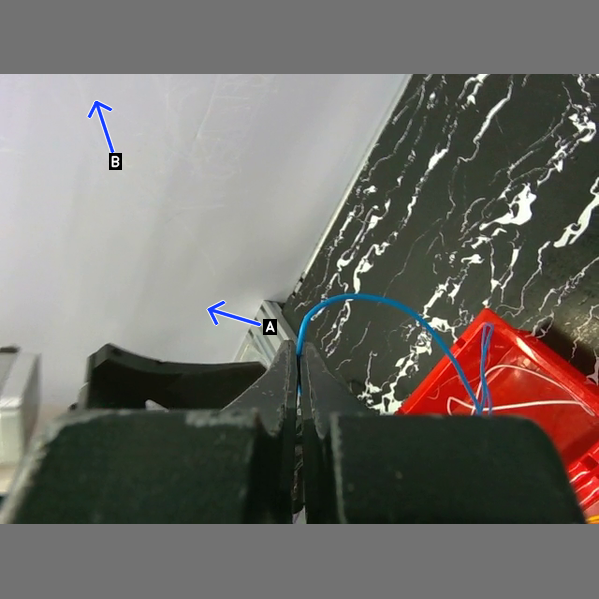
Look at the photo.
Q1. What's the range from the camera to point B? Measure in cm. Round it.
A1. Around 40 centimeters

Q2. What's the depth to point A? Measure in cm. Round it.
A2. Around 65 centimeters

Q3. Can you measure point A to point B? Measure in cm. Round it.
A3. Around 35 centimeters

